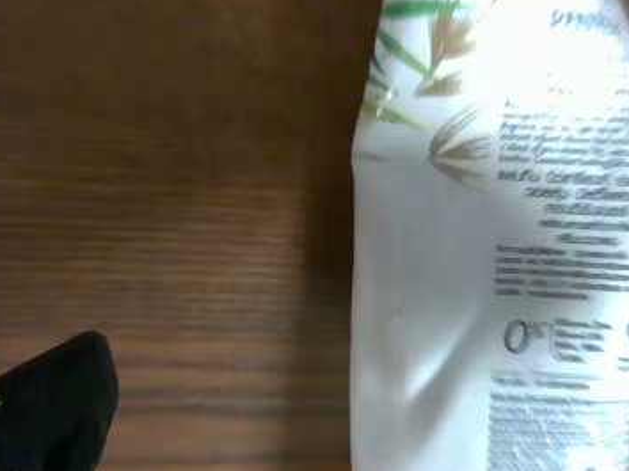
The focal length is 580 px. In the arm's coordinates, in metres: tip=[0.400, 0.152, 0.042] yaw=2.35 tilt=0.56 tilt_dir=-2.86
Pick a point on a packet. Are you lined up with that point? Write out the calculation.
Packet: at (509, 164)
Spot straight below the gripper: (373, 340)
Gap right in the picture ≈ 0.024 m
Gap up in the picture ≈ 0.034 m
Picture right, in the arm's axes = (cos(yaw), sin(yaw)) = (cos(2.35), sin(2.35)) = (-0.703, 0.711)
Picture up, in the arm's axes = (-sin(yaw), cos(yaw)) = (-0.711, -0.703)
Move = gap right * picture right + gap up * picture up = 0.024 * (-0.703, 0.711) + 0.034 * (-0.711, -0.703) = (-0.041, -0.007) m
Target = tip + move = (0.400, 0.152) + (-0.041, -0.007) = (0.359, 0.145) m
Distance to move = sqrt((-0.041)^2 + (-0.007)^2) = 0.042 m
Lined up (within 0.02 m)? 0.042 >= 0.02, so no
